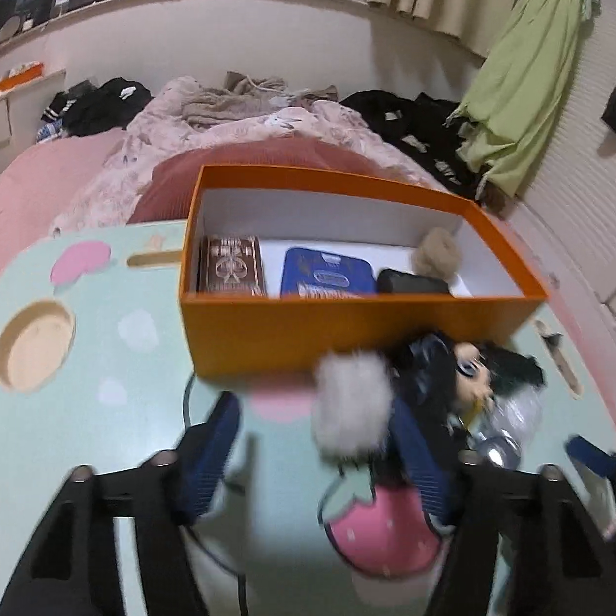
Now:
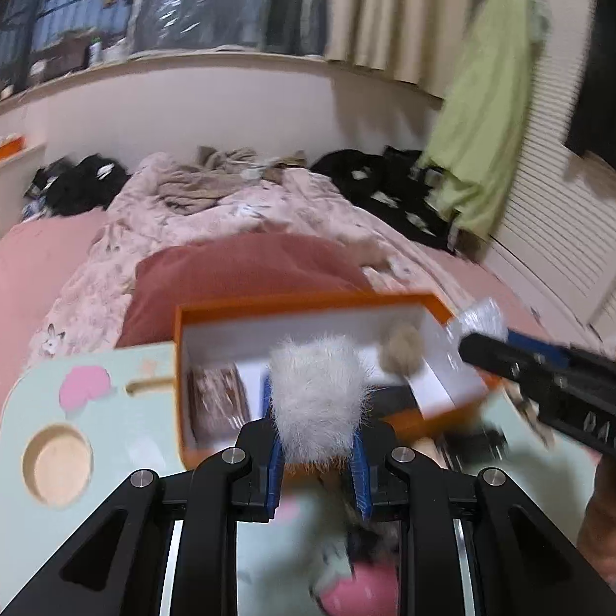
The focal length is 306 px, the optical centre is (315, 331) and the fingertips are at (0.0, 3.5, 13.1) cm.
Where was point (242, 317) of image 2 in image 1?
[271, 188]
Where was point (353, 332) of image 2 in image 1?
[387, 233]
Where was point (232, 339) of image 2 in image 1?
[256, 214]
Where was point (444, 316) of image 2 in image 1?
[484, 228]
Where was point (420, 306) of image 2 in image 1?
[459, 217]
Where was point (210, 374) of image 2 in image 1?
[227, 242]
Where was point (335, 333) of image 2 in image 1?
[367, 231]
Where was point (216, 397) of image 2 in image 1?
[230, 262]
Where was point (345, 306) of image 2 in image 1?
[383, 194]
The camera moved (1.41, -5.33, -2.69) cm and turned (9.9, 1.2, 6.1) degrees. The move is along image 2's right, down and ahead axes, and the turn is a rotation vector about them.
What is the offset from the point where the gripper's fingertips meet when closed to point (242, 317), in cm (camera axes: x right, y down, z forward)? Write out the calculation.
In image 1: (271, 188)
Lens distortion: too large to triangulate
Depth by eye ≈ 24.6 cm
Right of the camera = (x − centre x) × depth ÷ focal length = (242 − 315) × 24.6 ÷ 306 = -5.9 cm
Down from the camera = (y − centre y) × depth ÷ focal length = (317 − 331) × 24.6 ÷ 306 = -1.1 cm
Offset = (right, down, depth) − fingertips = (-5.9, -1.1, 24.6) − (0.0, 3.5, 13.1) = (-5.9, -4.6, 11.5) cm
Between the fingers? no
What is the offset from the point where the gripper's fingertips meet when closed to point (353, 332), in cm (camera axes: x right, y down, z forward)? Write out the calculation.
In image 1: (387, 233)
Lens distortion: too large to triangulate
Depth by eye ≈ 29.1 cm
Right of the camera = (x − centre x) × depth ÷ focal length = (353 − 315) × 29.1 ÷ 306 = 3.6 cm
Down from the camera = (y − centre y) × depth ÷ focal length = (332 − 331) × 29.1 ÷ 306 = 0.1 cm
Offset = (right, down, depth) − fingertips = (3.6, 0.1, 29.1) − (0.0, 3.5, 13.1) = (3.6, -3.4, 16.0) cm
Between the fingers? no
